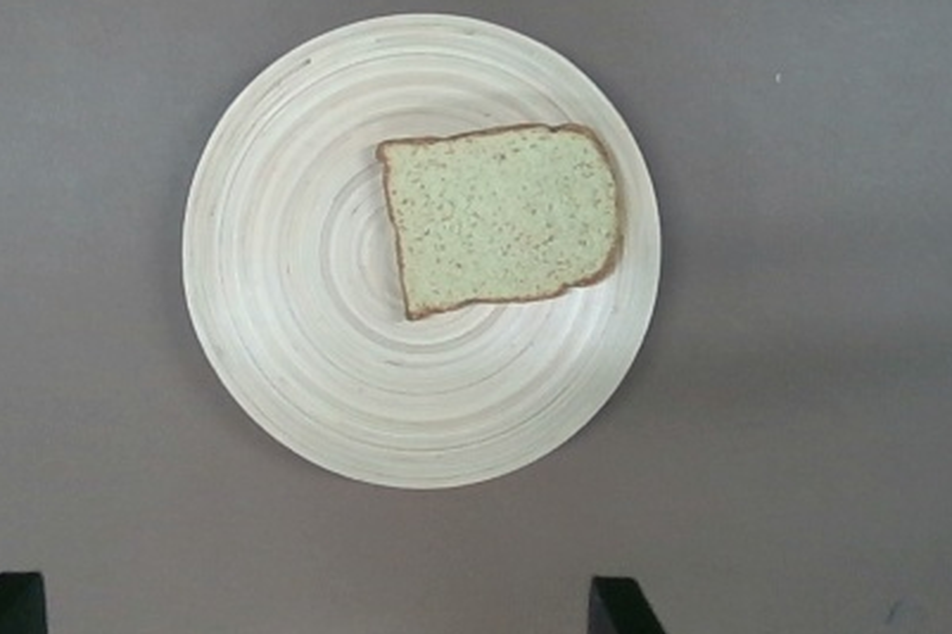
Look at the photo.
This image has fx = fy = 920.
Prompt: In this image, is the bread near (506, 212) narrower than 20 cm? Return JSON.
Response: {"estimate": true}

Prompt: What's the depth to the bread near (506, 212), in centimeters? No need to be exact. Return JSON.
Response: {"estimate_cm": 58}

